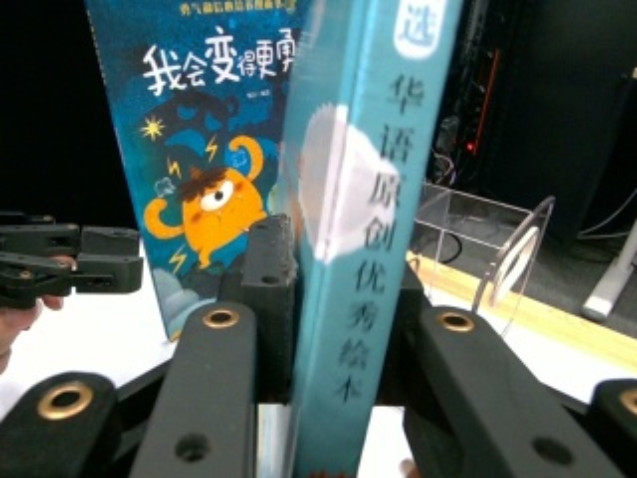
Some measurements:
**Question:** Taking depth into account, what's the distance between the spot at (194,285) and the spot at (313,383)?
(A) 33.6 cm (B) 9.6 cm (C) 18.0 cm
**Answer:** A

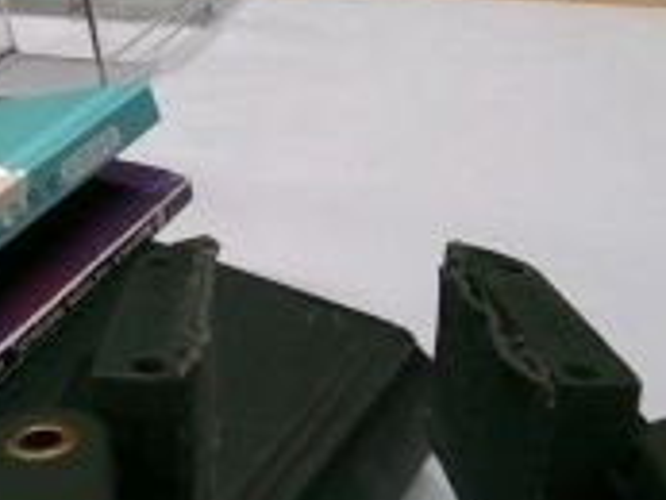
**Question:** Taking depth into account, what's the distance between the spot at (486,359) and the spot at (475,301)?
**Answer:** 0.8 cm

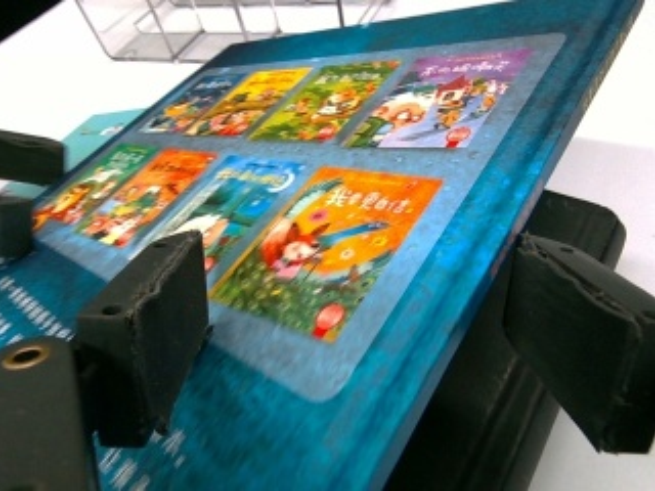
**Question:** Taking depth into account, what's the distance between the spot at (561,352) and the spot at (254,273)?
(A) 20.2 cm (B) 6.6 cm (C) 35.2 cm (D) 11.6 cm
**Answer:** B

